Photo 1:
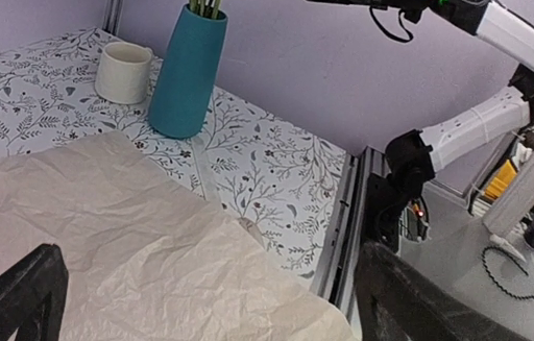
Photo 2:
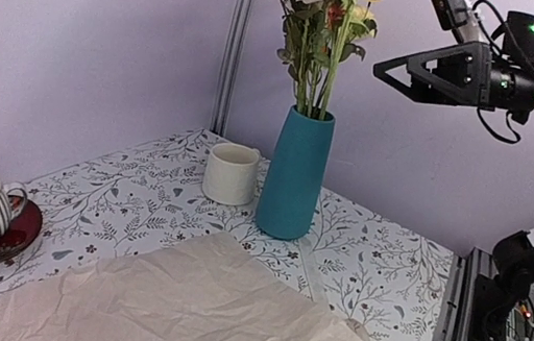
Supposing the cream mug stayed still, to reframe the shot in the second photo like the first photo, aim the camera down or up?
down
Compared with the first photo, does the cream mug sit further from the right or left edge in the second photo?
left
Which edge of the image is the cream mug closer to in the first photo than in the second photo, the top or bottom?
top
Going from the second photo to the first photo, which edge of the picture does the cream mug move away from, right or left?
right
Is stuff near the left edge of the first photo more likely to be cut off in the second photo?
no
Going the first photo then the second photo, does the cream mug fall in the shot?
yes
